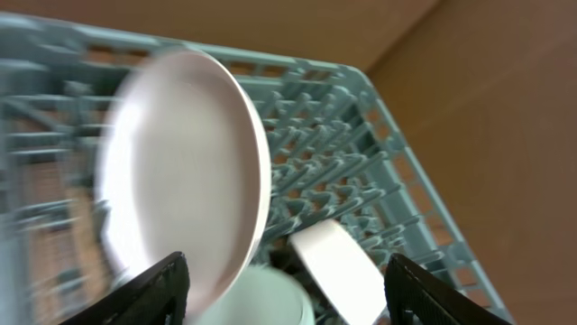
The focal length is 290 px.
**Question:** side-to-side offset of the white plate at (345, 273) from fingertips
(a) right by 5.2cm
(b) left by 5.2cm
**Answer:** a

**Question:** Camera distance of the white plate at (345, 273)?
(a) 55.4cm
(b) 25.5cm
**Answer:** b

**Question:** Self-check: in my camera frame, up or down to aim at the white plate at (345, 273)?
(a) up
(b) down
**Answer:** b

